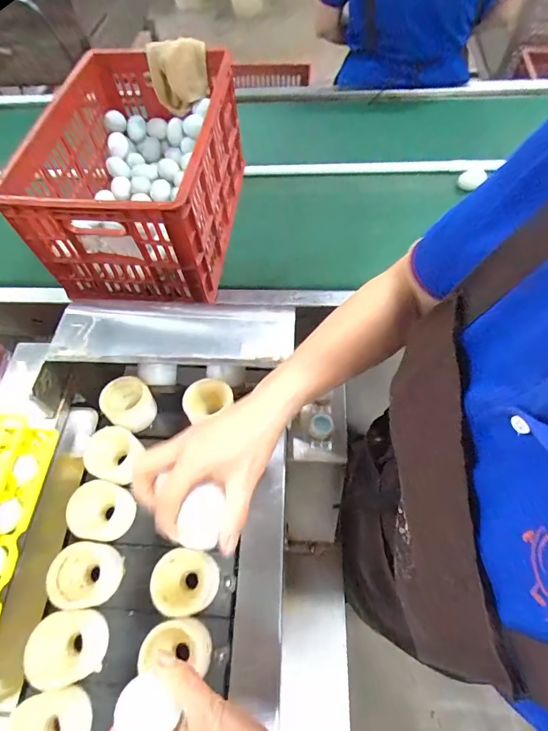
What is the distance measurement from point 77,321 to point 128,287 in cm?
19.6

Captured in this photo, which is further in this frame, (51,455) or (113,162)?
(113,162)

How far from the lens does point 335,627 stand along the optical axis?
2.038 ft

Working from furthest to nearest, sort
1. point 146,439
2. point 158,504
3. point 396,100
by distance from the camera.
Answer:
point 396,100, point 146,439, point 158,504

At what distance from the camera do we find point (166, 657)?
304mm

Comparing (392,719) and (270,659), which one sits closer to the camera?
(270,659)

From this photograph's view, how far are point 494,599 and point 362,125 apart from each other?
4.061 ft

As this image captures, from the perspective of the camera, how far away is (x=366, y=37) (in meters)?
0.926

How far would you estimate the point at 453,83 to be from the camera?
1041 millimetres

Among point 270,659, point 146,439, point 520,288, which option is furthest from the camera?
point 146,439

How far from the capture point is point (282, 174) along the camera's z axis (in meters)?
0.948

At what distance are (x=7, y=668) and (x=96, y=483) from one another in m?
0.198

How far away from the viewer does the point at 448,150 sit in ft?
4.063

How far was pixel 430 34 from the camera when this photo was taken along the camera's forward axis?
2.909 ft

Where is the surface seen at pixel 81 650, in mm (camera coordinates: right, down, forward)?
(-197, 290, 404)

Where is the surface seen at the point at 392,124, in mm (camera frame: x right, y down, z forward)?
(349, -713, 1126)

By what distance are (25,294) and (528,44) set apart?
1685mm

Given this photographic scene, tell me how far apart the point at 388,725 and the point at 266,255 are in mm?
1369

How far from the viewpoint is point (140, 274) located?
0.679m

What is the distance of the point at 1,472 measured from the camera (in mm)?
407

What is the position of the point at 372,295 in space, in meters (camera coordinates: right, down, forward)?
(0.101, -0.072, 0.395)

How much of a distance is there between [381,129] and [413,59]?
211 millimetres
